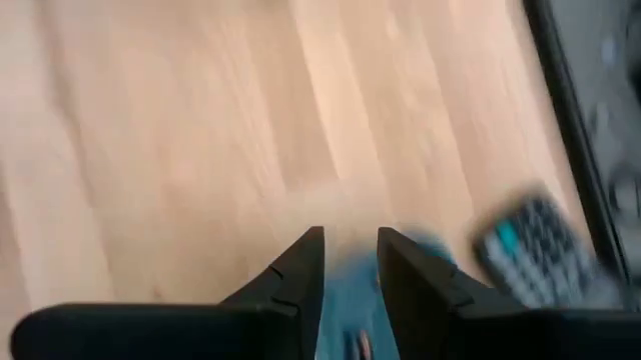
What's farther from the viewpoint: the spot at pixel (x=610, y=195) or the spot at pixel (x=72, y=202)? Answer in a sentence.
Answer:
I'd go with the spot at pixel (x=610, y=195).
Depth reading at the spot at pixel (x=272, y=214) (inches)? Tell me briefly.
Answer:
10.6 inches.
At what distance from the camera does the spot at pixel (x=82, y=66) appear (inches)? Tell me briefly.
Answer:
Around 9.4 inches.
